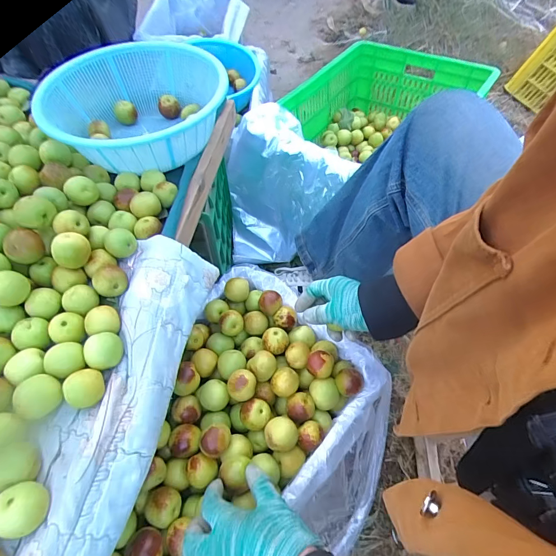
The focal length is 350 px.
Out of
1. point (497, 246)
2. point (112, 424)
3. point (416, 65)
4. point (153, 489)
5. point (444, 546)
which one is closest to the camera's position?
point (444, 546)

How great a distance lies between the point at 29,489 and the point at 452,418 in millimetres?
342

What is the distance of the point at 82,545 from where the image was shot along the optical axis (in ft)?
0.915

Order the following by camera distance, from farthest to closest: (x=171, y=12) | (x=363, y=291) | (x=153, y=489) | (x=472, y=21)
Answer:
(x=472, y=21) > (x=171, y=12) > (x=363, y=291) > (x=153, y=489)

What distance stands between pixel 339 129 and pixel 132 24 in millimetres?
745

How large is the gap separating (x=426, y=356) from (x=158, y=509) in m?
0.333

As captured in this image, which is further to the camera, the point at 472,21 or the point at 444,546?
the point at 472,21

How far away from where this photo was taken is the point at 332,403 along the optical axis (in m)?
0.471

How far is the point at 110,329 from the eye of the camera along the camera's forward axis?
1.209 feet

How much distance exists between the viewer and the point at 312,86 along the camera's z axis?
0.845 meters

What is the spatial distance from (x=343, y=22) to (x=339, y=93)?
1007 millimetres

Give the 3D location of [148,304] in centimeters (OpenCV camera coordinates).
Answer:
(-14.0, 2.8, 38.1)

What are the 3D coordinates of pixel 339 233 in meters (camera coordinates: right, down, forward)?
(0.107, -0.077, 0.608)

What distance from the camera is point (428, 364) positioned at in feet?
1.007

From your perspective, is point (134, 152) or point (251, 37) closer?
point (134, 152)

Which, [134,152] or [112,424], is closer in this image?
[112,424]

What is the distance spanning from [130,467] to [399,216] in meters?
0.430

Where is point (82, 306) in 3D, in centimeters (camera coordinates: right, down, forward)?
(-21.3, 3.1, 38.3)

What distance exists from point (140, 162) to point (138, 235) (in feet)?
0.378

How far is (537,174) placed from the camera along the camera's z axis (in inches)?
7.57

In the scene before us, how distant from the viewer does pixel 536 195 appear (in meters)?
0.195

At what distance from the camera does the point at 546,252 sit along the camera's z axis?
0.179 meters

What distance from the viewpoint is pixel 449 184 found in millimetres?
412
